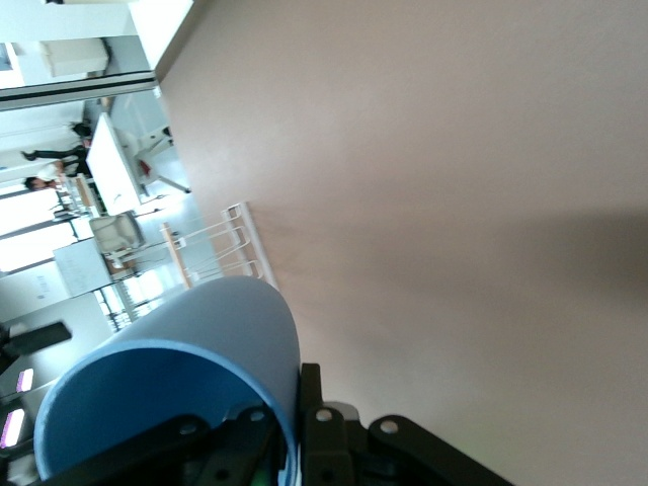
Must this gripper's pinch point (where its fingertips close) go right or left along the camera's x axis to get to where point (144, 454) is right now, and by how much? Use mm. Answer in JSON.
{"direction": "left", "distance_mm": 35}

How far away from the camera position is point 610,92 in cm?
28.6

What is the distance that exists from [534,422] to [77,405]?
0.483 m

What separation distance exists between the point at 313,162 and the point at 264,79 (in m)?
0.169

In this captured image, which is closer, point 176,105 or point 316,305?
point 316,305

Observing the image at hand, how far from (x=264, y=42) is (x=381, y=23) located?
0.847 feet

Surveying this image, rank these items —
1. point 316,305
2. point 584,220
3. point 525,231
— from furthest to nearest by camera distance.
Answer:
point 316,305 → point 525,231 → point 584,220

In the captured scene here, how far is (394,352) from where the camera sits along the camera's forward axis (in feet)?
2.091

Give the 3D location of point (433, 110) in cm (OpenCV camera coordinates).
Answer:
(11.4, -14.2, 41.4)

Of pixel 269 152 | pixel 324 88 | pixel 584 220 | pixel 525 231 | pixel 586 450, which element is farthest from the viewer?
pixel 269 152

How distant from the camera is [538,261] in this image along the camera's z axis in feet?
1.247

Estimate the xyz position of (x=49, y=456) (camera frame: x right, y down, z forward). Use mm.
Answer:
(-89, 68, 124)

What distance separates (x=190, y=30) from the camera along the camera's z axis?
821 millimetres

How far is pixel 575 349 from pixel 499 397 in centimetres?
13.8

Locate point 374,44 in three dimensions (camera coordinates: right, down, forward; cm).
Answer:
(5.4, -23.0, 44.7)

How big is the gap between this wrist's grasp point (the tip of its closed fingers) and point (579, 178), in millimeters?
296

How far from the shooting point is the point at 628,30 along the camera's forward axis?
267 millimetres

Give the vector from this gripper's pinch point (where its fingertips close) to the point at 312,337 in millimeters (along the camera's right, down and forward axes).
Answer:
(-21, 149, 717)

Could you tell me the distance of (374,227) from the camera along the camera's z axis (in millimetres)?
564

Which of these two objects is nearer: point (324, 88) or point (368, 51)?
point (368, 51)

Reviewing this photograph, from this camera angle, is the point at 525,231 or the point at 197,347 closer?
the point at 197,347

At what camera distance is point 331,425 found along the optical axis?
0.113 metres

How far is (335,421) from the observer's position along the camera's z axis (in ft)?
0.377

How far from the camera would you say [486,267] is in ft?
1.416

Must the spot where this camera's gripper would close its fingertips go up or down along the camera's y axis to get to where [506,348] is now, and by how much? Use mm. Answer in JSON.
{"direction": "down", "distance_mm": 60}

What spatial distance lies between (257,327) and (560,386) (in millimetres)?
400

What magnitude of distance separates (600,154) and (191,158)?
1012 mm
